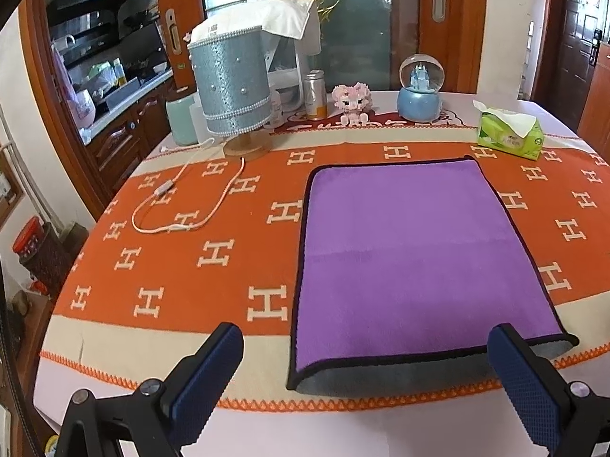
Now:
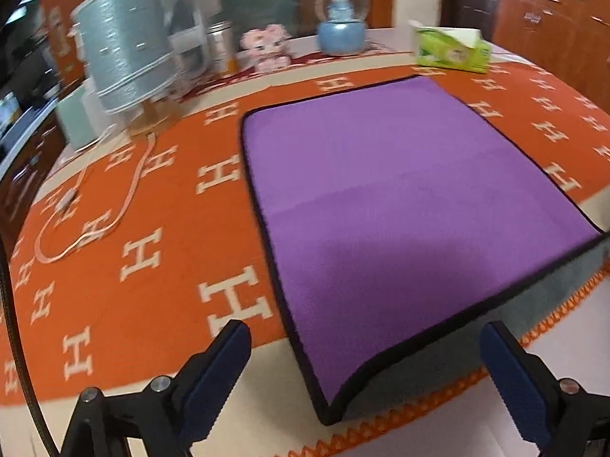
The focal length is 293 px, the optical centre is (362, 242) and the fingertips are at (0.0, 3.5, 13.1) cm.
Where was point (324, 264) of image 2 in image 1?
[328, 298]
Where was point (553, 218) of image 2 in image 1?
[519, 309]
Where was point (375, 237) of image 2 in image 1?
[367, 289]
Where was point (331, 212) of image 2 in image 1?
[348, 265]
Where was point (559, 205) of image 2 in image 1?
[533, 301]
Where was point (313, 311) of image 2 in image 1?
[310, 324]
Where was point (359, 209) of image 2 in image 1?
[367, 265]
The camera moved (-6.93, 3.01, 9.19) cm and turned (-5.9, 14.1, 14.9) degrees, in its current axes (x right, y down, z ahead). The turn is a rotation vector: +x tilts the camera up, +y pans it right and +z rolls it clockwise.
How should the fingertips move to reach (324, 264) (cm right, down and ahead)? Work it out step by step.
Same point in image 1: (328, 298)
Lens distortion: small
With the camera's turn undone = (328, 298) rotated by (5.9, -14.1, -14.9) degrees = (266, 286)
Shift in x = 266 - 324 = -58 px
Pixels from centre = 266 - 362 = -96 px
Depth = (focal length * move right - pixels from centre * move ahead) / shift = (293 * (-6.93) - (-96) * 9.19) / (-58) = (-2030.49 - (-882.24)) / (-58) = -1148.25 / (-58) = 19.8 cm
Right of the camera = (x - centre x) * depth / focal length = (324 - 362) * 19.8 / 293 = -2.6 cm
Down from the camera = (y - centre y) * depth / focal length = (264 - 242) * 19.8 / 293 = 1.5 cm
Offset = (right, down, depth) - fingertips = (-2.6, 1.5, 19.8) - (0.0, 3.5, 13.1) = (-2.6, -2.0, 6.7) cm
Would the fingertips close on that exact spot? no
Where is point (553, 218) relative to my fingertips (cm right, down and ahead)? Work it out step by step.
Same point in image 1: (519, 309)
Lens distortion: too large to triangulate
Depth by eye: about 23.2 cm
Right of the camera: about 17.9 cm
Down from the camera: about -2.3 cm
Offset = (right, down, depth) - fingertips = (17.9, -2.3, 23.2) - (0.0, 3.5, 13.1) = (17.9, -5.8, 10.1) cm
Would the fingertips close on that exact spot? no
